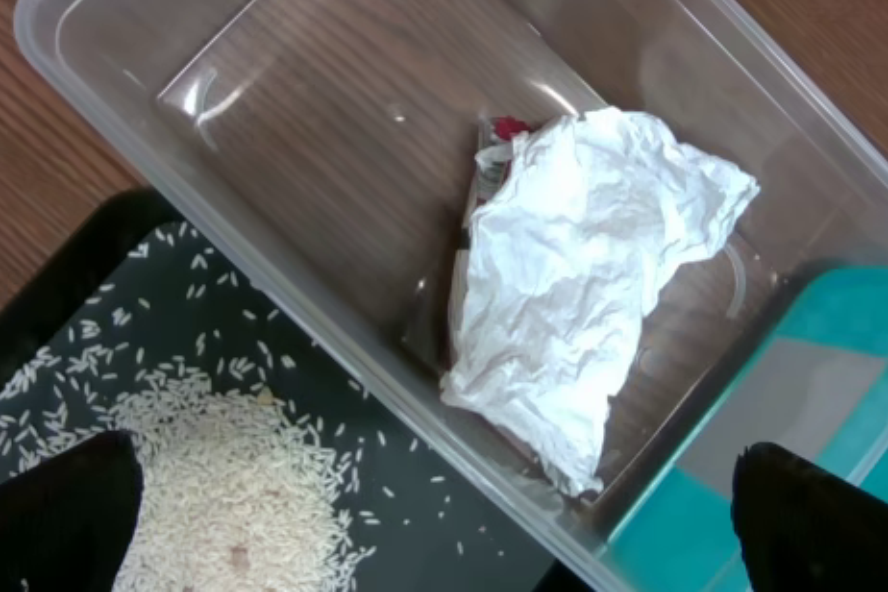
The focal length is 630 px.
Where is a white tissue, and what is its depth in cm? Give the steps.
Location: (619, 204)
Opposite edges: (469, 230), (640, 321)
Apparent size = sqrt((640 - 469)**2 + (321 - 230)**2) = 194 px
True size ~ 7.9 cm
Distance = focal length * true size / apparent size = 630 * 7.9 / 194 = 25.7 cm
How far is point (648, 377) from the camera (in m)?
0.32
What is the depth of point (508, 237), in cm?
25.5
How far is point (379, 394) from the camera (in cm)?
20.6
